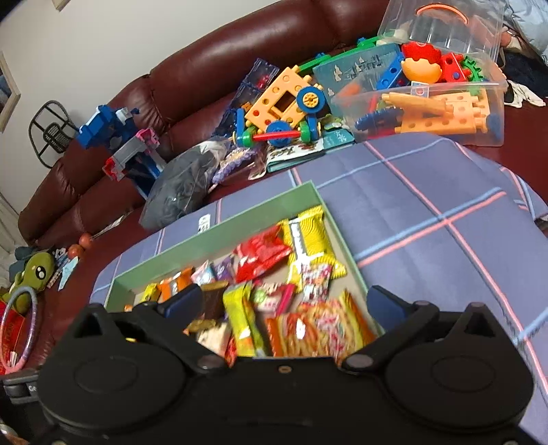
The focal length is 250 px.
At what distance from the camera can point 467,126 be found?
1.265 feet

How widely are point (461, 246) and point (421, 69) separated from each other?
1.302 ft

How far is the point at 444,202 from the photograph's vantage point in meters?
0.293

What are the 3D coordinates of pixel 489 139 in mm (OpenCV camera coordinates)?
(415, -175, 370)

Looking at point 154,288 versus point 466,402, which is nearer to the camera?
point 466,402

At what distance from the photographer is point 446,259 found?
23.7 cm

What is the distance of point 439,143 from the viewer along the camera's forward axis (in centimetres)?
39.3

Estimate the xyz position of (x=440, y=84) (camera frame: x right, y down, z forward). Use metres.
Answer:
(0.292, -0.264, 0.355)

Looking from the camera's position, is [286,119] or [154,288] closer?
[154,288]

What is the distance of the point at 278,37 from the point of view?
681 millimetres

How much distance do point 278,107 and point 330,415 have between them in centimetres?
68.5

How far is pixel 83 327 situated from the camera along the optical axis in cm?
6.1

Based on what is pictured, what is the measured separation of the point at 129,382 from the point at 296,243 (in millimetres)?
272

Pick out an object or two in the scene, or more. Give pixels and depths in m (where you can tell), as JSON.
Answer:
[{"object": "yellow pack", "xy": [308, 240], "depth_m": 0.307}, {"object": "green plush", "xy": [34, 270]}, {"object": "red packet", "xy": [260, 253], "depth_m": 0.305}]

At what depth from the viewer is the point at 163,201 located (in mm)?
536

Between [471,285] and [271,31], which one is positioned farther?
[271,31]

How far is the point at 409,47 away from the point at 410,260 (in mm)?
461

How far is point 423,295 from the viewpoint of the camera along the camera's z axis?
222mm
